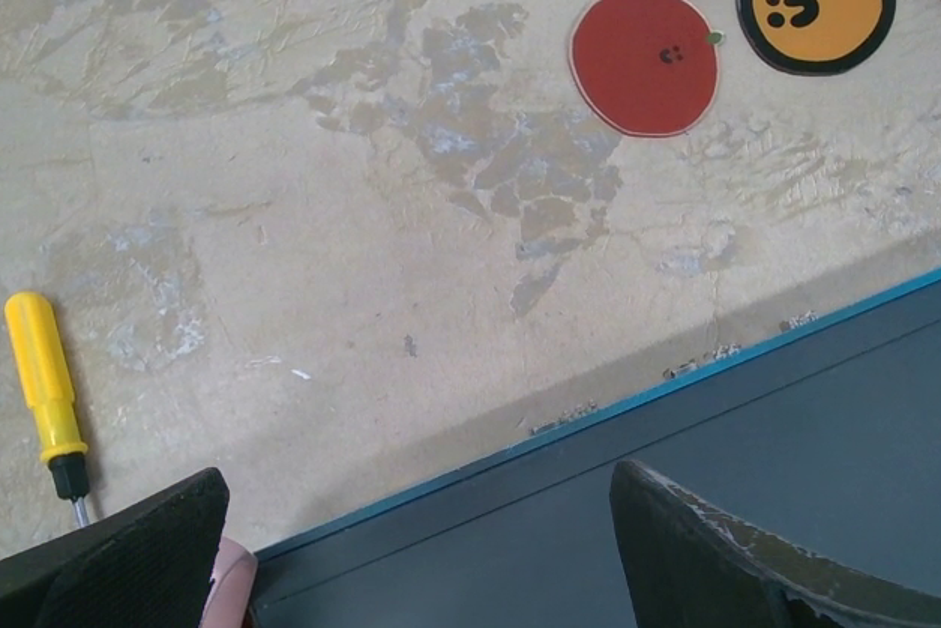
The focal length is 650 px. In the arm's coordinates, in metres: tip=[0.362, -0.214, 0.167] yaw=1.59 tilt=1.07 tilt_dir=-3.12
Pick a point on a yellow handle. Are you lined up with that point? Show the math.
Yellow handle: pixel (29, 311)
Where the gripper would land if lowered straight down: (435, 495)
Gap right in the picture ≈ -0.188 m
Gap up in the picture ≈ 0.082 m
Picture right, in the arm's axes = (cos(yaw), sin(yaw)) = (cos(1.59), sin(1.59)) = (-0.019, 1.000)
Picture up, in the arm's axes = (-sin(yaw), cos(yaw)) = (-1.000, -0.019)
Move = gap right * picture right + gap up * picture up = -0.188 * (-0.019, 1.000) + 0.082 * (-1.000, -0.019) = (-0.078, -0.190) m
Target = tip + move = (0.362, -0.214) + (-0.078, -0.190) = (0.284, -0.404) m
Length of the move = sqrt((-0.078)^2 + (-0.190)^2) = 0.205 m
Lined up (within 0.02 m)? 0.205 >= 0.02, so no
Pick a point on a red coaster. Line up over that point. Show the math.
Red coaster: pixel (644, 51)
Where the gripper would land if lowered straight down: (435, 495)
Gap right in the picture ≈ 0.107 m
Gap up in the picture ≈ 0.232 m
Picture right, in the arm's axes = (cos(yaw), sin(yaw)) = (cos(1.59), sin(1.59)) = (-0.019, 1.000)
Picture up, in the arm's axes = (-sin(yaw), cos(yaw)) = (-1.000, -0.019)
Move = gap right * picture right + gap up * picture up = 0.107 * (-0.019, 1.000) + 0.232 * (-1.000, -0.019) = (-0.234, 0.103) m
Target = tip + move = (0.362, -0.214) + (-0.234, 0.103) = (0.128, -0.111) m
Length of the move = sqrt((-0.234)^2 + 0.103^2) = 0.256 m
Lined up already (within 0.02 m)? 0.256 >= 0.02, so no
